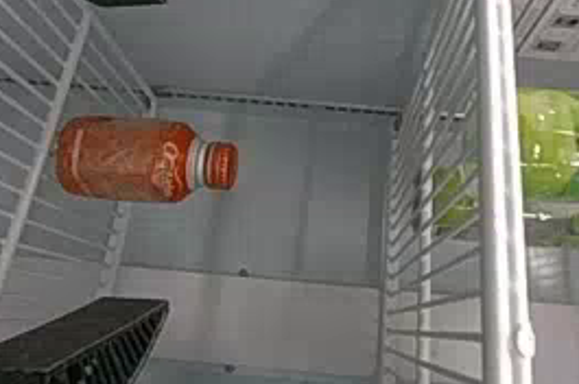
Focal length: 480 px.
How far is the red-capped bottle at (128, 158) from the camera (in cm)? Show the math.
Real size ~ 13.0 cm
Endpoints: (57, 154), (235, 166)
Apparent size = sqrt((235 - 57)**2 + (166 - 154)**2) = 178 px
Distance = focal length * real size / apparent size = 480 * 13.0 / 178 = 35.1 cm
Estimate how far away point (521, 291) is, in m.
0.162
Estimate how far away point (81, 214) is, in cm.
49.1
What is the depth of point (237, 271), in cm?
50.5
